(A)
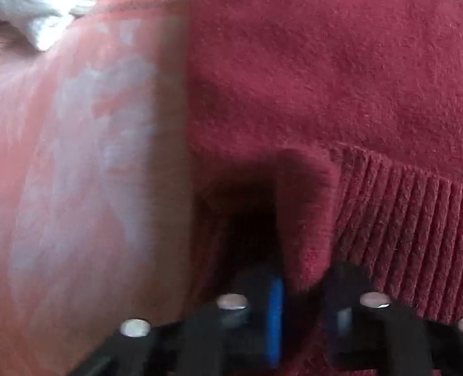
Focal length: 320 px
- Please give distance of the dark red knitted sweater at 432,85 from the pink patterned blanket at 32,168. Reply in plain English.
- I get 0.254 m.
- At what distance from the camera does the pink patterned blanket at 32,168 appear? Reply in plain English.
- That's 0.191 m.
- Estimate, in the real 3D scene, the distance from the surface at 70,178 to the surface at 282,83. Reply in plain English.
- About 0.138 m, straight-line.
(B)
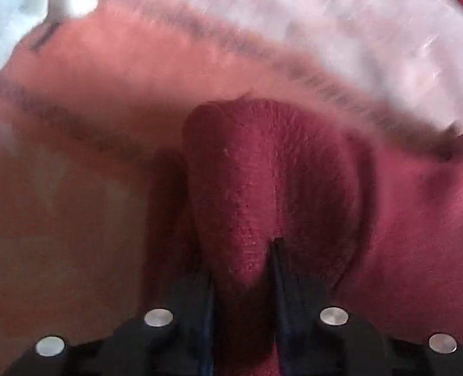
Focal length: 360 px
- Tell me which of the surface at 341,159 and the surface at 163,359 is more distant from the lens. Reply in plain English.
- The surface at 341,159, by depth.
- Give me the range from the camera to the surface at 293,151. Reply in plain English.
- I'd say 0.154 m.
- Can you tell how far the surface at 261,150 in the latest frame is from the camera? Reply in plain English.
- About 0.147 m.
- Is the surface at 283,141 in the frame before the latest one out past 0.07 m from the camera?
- Yes.
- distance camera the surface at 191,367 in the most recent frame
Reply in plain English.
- Roughly 0.074 m.
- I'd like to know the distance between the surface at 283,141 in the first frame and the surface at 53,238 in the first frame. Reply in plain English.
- The distance is about 0.143 m.
